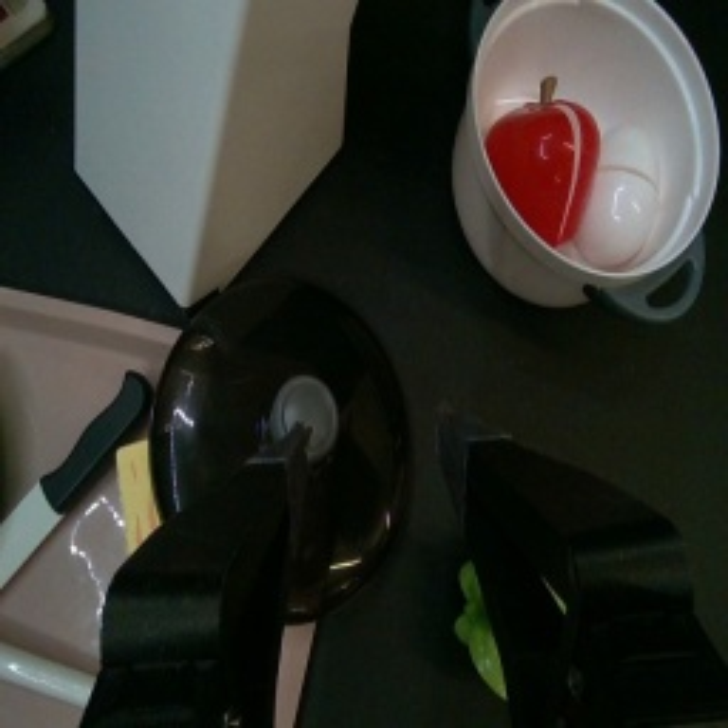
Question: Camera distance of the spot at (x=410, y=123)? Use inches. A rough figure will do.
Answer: It's 10 in away.

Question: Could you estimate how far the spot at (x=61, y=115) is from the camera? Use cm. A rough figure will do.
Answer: 22 cm.

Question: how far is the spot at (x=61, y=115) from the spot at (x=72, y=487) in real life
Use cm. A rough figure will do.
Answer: Close to 14 cm.

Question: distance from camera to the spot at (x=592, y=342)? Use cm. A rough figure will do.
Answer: Approximately 23 cm.

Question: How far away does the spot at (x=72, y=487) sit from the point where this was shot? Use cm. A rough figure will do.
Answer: Approximately 18 cm.

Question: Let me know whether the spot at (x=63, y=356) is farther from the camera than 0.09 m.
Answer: Yep

